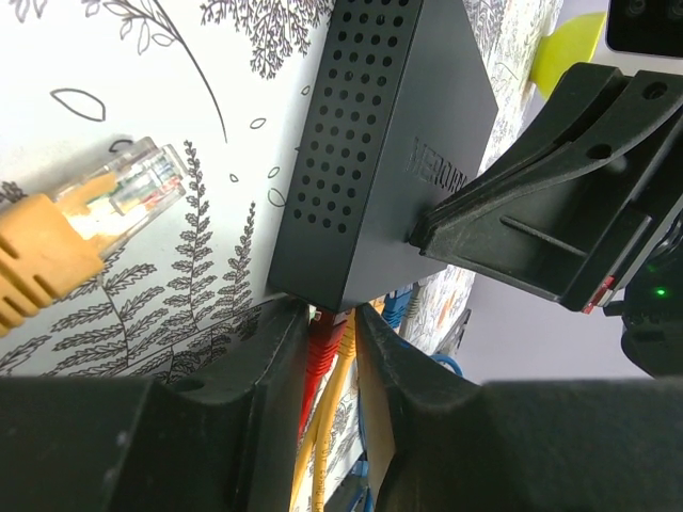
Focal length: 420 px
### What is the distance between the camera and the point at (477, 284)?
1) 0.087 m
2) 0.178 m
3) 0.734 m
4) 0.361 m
3

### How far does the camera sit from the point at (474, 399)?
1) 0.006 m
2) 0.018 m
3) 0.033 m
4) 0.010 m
3

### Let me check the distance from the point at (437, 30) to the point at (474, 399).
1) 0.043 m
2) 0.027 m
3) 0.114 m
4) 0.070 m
3

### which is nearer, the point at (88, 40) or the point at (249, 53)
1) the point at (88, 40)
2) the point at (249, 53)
1

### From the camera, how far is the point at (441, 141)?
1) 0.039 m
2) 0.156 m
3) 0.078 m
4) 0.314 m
2

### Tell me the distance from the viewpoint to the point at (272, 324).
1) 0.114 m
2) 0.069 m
1

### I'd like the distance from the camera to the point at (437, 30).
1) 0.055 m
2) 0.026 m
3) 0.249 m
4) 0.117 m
4

